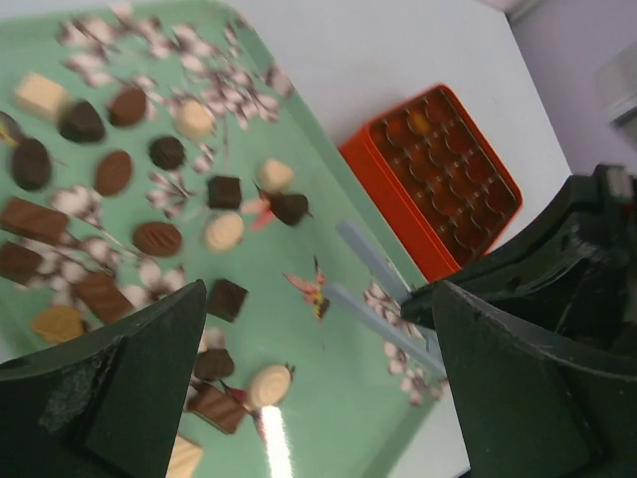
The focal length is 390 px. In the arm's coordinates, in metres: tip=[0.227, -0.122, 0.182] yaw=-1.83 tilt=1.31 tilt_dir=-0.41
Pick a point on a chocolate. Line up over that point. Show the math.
Chocolate: at (27, 219)
Spot straight below the gripper: (208, 343)
Gap right in the image ≈ -0.125 m
Gap up in the image ≈ 0.067 m
Image right, in the arm's axes = (cos(yaw), sin(yaw)) = (cos(-1.83), sin(-1.83)) = (-0.256, -0.967)
Image up, in the arm's axes = (-sin(yaw), cos(yaw)) = (0.967, -0.256)
Move = gap right · image right + gap up · image up = -0.125 · (-0.256, -0.967) + 0.067 · (0.967, -0.256) = (0.097, 0.104) m
Target = tip + move = (0.227, -0.122) + (0.097, 0.104) = (0.324, -0.018) m
Length of the move = √(0.097² + 0.104²) = 0.142 m
Lined up before moving (within 0.02 m)? 0.142 ≥ 0.02, so no
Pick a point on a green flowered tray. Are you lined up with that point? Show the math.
Green flowered tray: at (359, 398)
Spot straight below the gripper: (208, 343)
Gap right in the image ≈ 0.136 m
Gap up in the image ≈ -0.038 m
Image right, in the arm's axes = (cos(yaw), sin(yaw)) = (cos(-1.83), sin(-1.83)) = (-0.256, -0.967)
Image up, in the arm's axes = (-sin(yaw), cos(yaw)) = (0.967, -0.256)
Move = gap right · image right + gap up · image up = 0.136 · (-0.256, -0.967) + (-0.038) · (0.967, -0.256) = (-0.072, -0.122) m
Target = tip + move = (0.227, -0.122) + (-0.072, -0.122) = (0.155, -0.244) m
Length of the move = √((-0.072)² + (-0.122)²) = 0.142 m
Lined up (within 0.02 m)? 0.142 ≥ 0.02, so no
